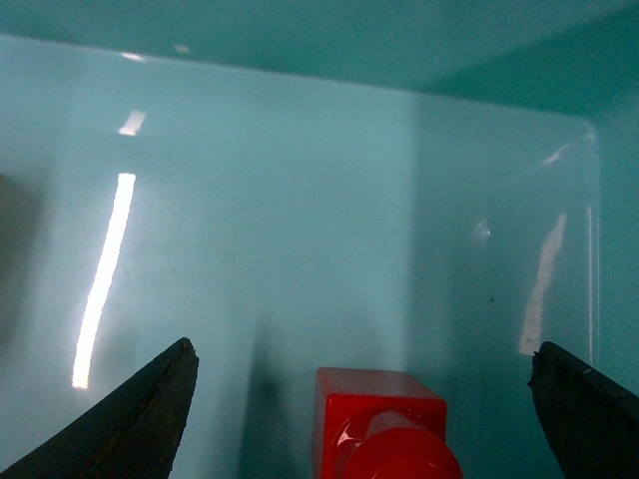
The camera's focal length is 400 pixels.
In this photo, of the spot at pixel (288,236) and the spot at pixel (574,462), the more distant one is the spot at pixel (288,236).
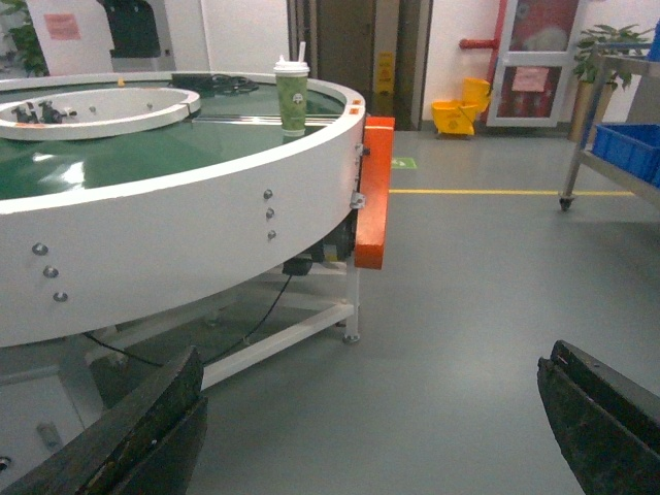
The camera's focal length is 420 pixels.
In this photo, of the spot at pixel (282,197) and the spot at pixel (341,255), the more distant one is the spot at pixel (341,255).
